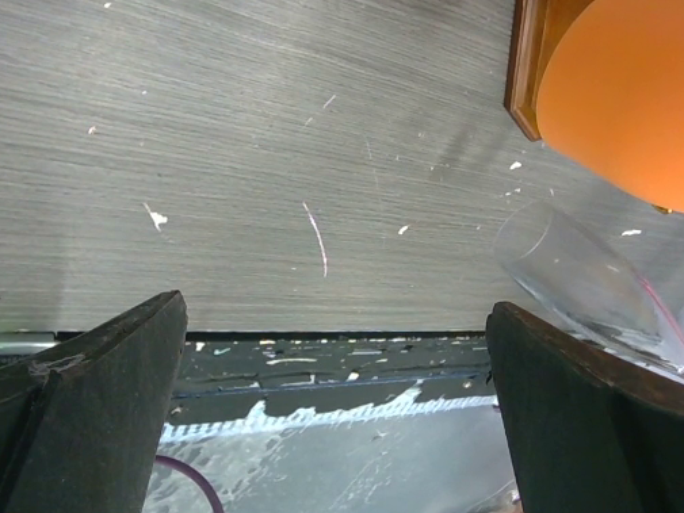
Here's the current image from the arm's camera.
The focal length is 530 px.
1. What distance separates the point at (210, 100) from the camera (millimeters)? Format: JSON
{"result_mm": 293}
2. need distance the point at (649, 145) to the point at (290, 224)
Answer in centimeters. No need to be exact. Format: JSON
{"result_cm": 23}
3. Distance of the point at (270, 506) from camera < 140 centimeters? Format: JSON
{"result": true}
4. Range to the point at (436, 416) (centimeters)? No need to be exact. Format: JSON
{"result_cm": 67}
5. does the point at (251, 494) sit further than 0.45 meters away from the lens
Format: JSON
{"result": true}
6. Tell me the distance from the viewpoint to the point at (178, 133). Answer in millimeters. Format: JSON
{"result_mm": 298}
